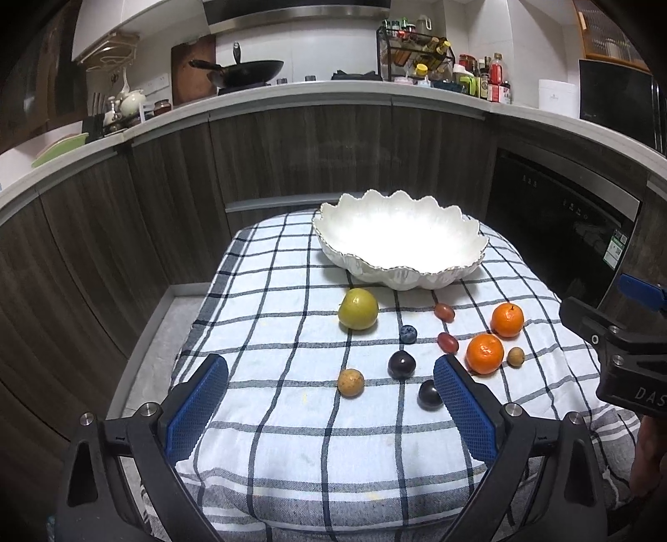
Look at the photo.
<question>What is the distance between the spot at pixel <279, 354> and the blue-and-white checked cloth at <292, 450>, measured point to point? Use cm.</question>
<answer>~11.4 centimetres</answer>
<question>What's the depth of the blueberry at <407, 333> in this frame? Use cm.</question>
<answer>~27.9 centimetres</answer>
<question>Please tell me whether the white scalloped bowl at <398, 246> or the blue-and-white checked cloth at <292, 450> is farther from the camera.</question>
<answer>The white scalloped bowl</answer>
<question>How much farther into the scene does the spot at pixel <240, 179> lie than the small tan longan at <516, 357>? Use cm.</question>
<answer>~55.4 centimetres</answer>
